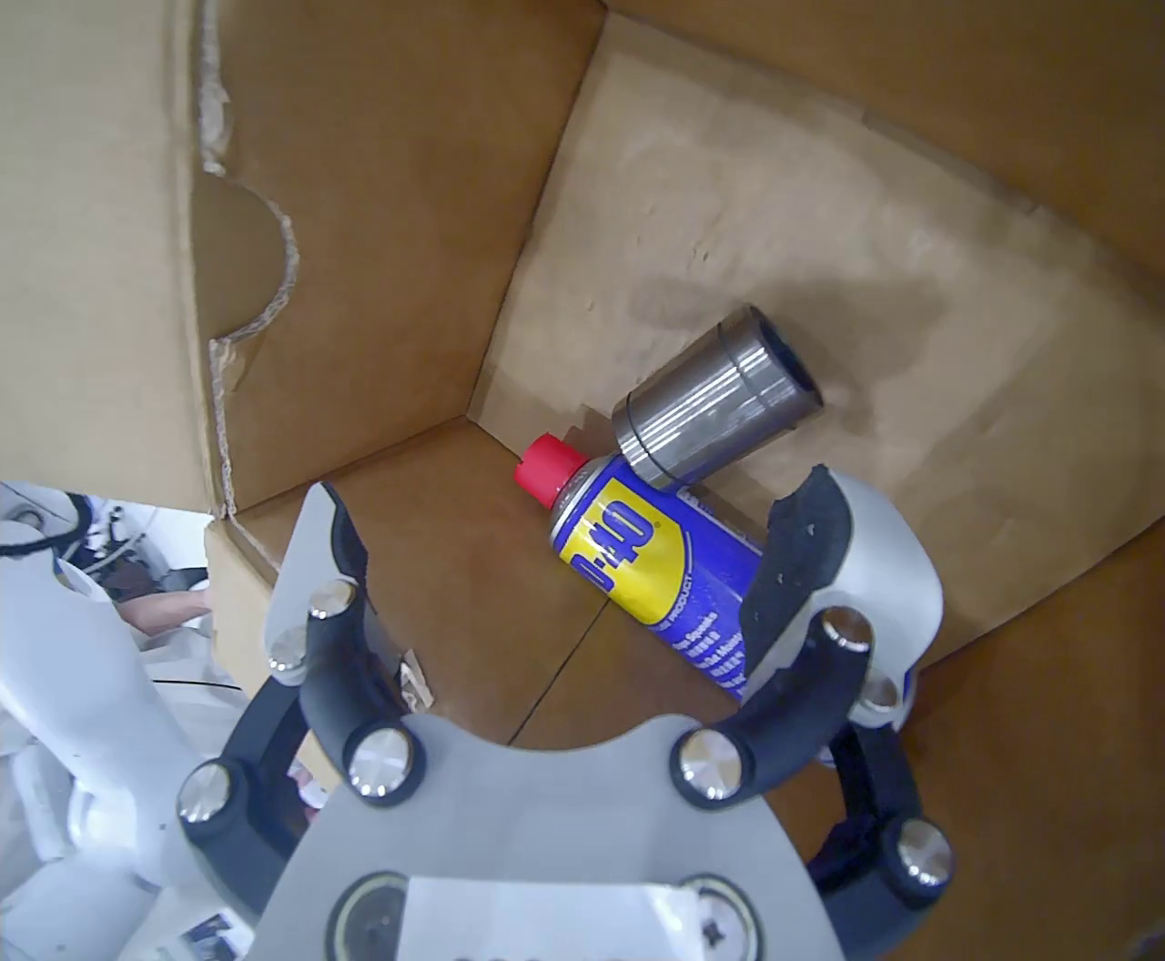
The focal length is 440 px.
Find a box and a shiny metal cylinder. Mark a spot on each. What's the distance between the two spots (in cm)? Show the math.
Box: at (369, 248), depth ~ 15.6 cm
Shiny metal cylinder: at (738, 389), depth ~ 15.6 cm
Difference across the image ~ 14.3 cm
Depth difference = 15.6 - 15.6 = 0.0 cm
Straight-line distance = sqrt(difference across the image**2 + depth difference**2) = sqrt(14.3**2 + 0.0**2) = 14.3 cm
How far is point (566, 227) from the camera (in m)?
0.21
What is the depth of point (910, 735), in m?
0.18
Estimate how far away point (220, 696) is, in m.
0.66
